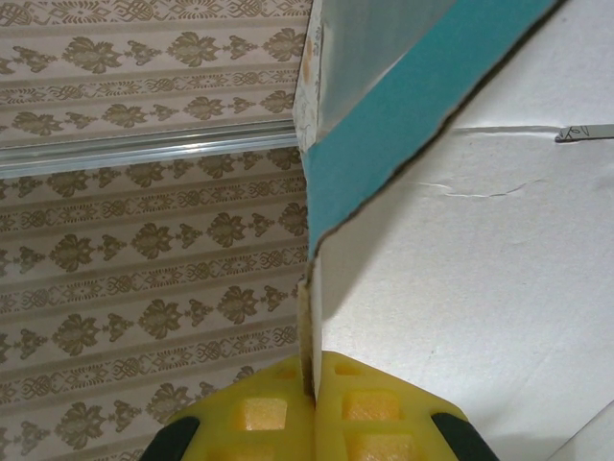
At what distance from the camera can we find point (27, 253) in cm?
64.3

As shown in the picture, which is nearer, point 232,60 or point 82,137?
point 232,60

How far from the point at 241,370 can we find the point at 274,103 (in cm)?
48.2

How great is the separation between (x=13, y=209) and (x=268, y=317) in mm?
491

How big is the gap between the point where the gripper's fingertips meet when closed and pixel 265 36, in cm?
54.6

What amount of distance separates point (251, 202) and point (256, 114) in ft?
0.547

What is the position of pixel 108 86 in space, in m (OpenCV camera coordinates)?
(-0.307, -0.218, 0.566)

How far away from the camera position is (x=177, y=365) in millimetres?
632

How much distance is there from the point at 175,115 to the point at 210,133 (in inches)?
2.99

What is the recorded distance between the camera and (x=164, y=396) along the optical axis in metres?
0.616

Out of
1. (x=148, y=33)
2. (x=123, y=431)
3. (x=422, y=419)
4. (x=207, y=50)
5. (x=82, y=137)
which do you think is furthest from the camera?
(x=82, y=137)

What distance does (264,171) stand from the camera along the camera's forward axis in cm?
75.3

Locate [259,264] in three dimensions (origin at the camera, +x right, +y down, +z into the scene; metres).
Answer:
(-0.094, 0.064, 0.700)

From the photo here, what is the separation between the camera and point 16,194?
66.5 cm

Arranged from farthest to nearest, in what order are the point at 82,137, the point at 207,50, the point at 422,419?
1. the point at 82,137
2. the point at 207,50
3. the point at 422,419

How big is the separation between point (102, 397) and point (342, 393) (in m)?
0.676

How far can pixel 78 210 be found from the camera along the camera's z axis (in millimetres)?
675

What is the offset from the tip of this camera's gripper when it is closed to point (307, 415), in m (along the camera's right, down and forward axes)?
(-0.002, -0.004, -0.029)

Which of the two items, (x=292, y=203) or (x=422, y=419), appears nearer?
(x=422, y=419)

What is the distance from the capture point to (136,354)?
2.055 feet

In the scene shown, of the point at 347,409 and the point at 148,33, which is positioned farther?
the point at 148,33

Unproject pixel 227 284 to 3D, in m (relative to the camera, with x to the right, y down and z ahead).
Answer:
(-0.149, 0.099, 0.681)

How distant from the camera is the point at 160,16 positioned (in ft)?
1.541

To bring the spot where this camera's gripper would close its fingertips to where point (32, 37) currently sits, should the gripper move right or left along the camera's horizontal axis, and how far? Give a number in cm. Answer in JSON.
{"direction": "left", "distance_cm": 34.7}

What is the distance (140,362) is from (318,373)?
64.7cm

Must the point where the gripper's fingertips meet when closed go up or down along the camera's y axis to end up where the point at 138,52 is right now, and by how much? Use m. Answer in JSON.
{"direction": "up", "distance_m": 0.283}

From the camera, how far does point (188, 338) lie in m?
0.646
